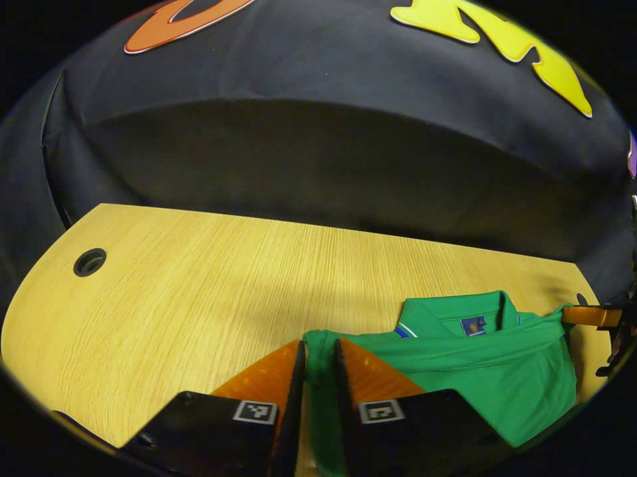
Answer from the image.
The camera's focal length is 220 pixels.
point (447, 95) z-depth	169 millimetres
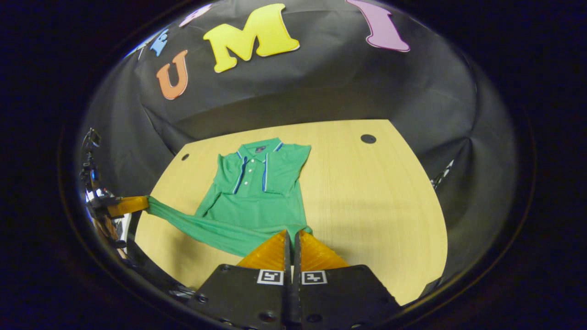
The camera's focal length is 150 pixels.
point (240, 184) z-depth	404 millimetres
